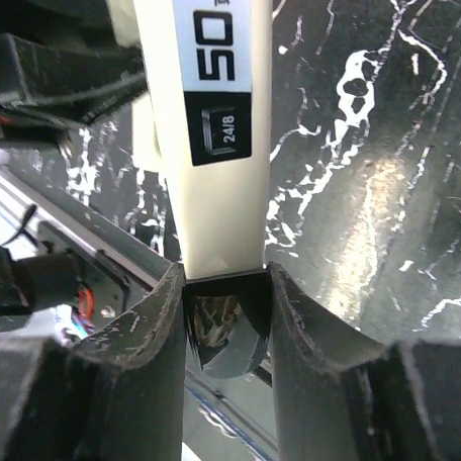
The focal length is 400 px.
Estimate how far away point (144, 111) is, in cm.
29.6
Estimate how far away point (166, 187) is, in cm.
36.3
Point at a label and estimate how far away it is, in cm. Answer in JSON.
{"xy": [210, 5], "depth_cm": 8.5}
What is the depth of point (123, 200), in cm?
40.9
